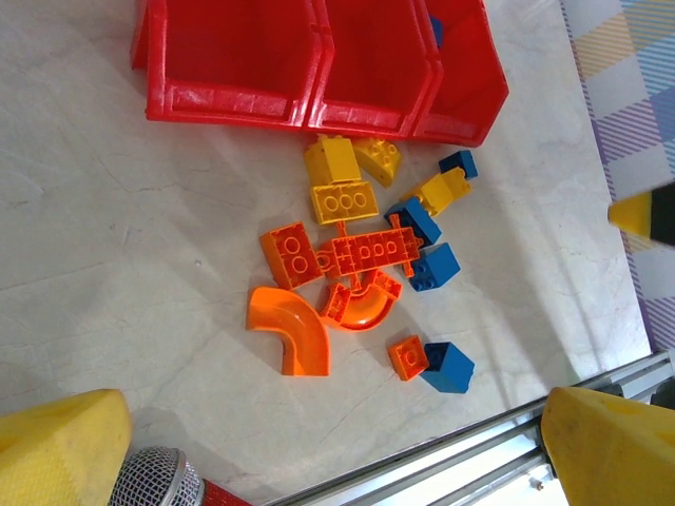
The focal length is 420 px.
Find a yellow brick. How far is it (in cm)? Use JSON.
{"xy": [331, 163], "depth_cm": 35.0}
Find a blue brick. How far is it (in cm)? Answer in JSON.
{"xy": [411, 211], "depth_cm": 38.9}
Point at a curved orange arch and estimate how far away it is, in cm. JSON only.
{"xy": [280, 311], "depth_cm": 31.3}
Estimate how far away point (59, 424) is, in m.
0.07
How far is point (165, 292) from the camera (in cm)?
28.4
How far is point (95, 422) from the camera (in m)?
0.08
